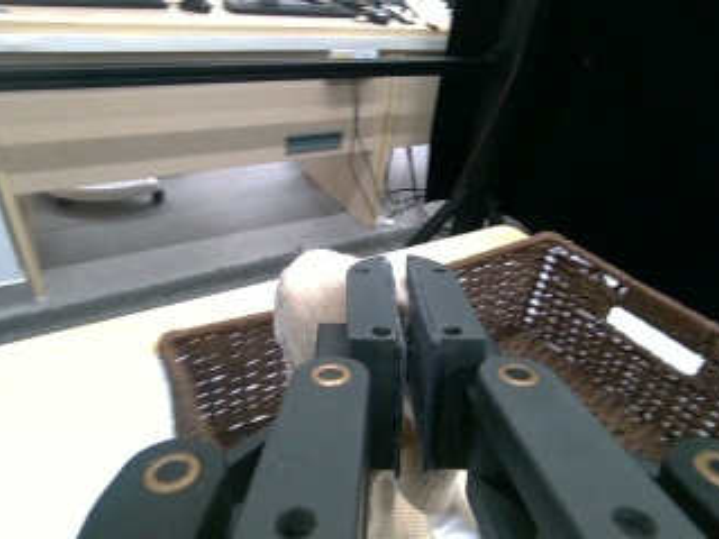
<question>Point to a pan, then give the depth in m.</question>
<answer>not found</answer>
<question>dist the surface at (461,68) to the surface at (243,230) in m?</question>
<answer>about 0.97m</answer>
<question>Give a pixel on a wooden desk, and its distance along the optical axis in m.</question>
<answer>(207,124), 1.45m</answer>
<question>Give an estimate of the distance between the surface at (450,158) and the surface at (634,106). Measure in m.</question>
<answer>about 0.60m</answer>
